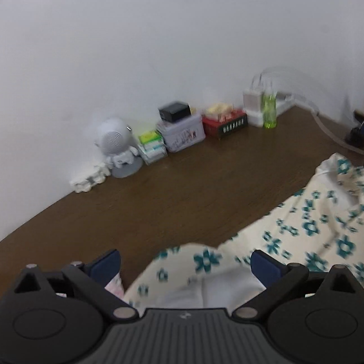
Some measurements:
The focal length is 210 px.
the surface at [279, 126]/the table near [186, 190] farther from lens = surface at [279, 126]
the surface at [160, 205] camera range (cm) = 34.7
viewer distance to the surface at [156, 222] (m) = 0.320
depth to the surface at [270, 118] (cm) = 47.3
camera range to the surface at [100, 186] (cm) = 44.7
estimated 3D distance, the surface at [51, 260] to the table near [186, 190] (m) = 0.285
